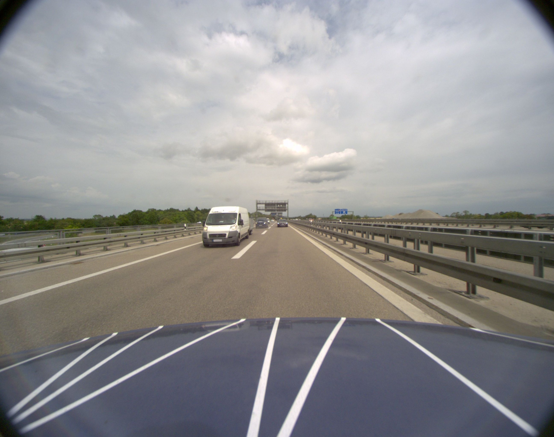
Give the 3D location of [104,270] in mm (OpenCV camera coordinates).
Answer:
(-6149, 1754, 6881)

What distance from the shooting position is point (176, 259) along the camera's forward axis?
855 centimetres

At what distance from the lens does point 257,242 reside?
45.4 feet

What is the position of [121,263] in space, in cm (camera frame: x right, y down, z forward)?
(-645, 175, 801)

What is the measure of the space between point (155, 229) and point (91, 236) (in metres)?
5.28

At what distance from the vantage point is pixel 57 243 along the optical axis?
7.79m

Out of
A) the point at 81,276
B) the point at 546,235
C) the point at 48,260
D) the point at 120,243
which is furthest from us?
the point at 546,235

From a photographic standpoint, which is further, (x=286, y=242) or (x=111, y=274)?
(x=286, y=242)

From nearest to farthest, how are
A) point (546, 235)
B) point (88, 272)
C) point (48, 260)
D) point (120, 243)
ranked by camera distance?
point (88, 272), point (48, 260), point (120, 243), point (546, 235)

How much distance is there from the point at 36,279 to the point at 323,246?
11093mm

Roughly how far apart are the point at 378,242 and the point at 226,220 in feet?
33.0

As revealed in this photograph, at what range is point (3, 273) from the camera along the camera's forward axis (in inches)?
249

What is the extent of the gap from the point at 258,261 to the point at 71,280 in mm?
5695

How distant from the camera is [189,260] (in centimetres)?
820

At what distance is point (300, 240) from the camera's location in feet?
47.4

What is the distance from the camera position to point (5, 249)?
20.7 feet

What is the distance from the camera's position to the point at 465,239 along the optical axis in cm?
540

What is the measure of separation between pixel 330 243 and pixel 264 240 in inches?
204

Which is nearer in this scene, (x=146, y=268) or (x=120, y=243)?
(x=146, y=268)

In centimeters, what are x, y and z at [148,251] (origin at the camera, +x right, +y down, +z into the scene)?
(-735, 174, 1106)

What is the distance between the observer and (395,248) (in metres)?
9.57

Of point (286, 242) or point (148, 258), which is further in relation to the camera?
point (286, 242)

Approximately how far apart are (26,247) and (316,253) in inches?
427
